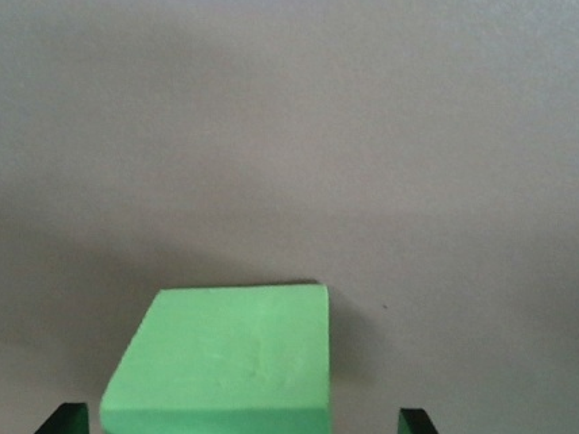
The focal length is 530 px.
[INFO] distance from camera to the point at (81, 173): 17.9 cm
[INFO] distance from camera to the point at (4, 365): 21.0 cm
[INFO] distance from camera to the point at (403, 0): 15.4 cm
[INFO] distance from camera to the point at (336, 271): 18.6 cm
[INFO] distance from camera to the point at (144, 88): 16.7 cm
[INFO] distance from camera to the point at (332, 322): 19.3 cm
